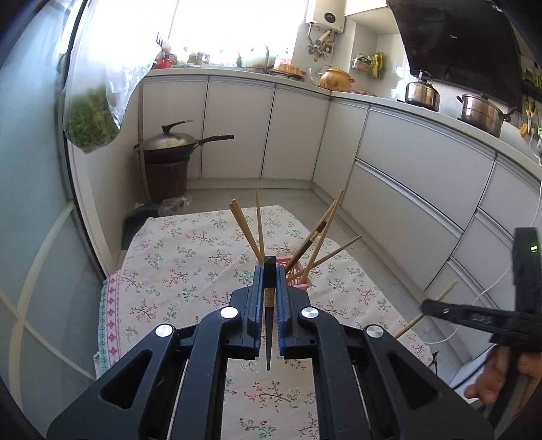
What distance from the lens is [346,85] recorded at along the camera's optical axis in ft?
3.615

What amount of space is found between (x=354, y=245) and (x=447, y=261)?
53.9cm

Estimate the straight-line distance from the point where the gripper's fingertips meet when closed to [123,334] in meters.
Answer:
0.336

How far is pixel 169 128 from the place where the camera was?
34.43 inches

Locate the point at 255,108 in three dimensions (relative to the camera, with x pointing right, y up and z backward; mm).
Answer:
(-93, 679, -1120)

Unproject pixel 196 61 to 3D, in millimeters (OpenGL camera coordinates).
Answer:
(-605, 1294, -1233)

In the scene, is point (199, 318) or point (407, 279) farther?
point (407, 279)

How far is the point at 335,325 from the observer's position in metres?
0.070

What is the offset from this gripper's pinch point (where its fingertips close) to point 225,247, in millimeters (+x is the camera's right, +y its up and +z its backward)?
(-114, -28, -374)

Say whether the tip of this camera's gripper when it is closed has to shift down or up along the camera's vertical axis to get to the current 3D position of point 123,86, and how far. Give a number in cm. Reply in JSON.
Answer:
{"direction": "up", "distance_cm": 22.0}

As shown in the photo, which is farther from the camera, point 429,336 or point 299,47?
point 299,47

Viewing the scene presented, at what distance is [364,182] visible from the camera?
104.3 cm

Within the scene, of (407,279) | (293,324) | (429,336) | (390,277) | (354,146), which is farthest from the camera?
(354,146)

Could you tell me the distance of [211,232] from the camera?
0.544m

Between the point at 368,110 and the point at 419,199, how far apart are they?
21.86 inches

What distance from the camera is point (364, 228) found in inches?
42.22

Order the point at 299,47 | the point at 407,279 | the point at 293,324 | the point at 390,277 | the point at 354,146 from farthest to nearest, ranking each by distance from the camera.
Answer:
the point at 299,47
the point at 354,146
the point at 390,277
the point at 407,279
the point at 293,324

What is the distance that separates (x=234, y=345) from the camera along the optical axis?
64 millimetres

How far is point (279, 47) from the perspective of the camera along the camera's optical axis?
1.353 m

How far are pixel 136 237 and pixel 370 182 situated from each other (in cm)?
106.5

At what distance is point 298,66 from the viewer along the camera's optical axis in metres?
1.456

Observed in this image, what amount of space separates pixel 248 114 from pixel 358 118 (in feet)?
2.124

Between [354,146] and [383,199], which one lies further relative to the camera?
[354,146]

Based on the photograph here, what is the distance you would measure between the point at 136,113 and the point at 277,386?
51.32 inches

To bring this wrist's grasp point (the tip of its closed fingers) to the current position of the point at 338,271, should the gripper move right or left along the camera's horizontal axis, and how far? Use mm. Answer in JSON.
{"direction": "right", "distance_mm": 170}

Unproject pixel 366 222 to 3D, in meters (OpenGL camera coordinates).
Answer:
(0.513, -0.005, -1.056)

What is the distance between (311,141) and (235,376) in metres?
1.404
